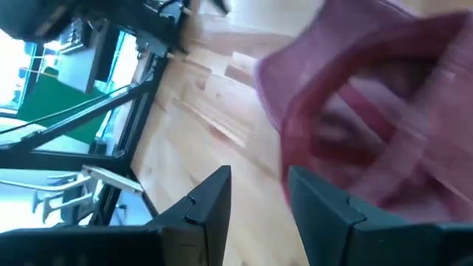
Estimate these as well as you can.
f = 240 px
How should I move, left or right, to get my gripper in line with the fabric at pixel x=366, y=102? Right.
How far does the arm still need to advance before the fingertips are even with the fabric at pixel x=366, y=102? A rough figure will do. 16 centimetres.
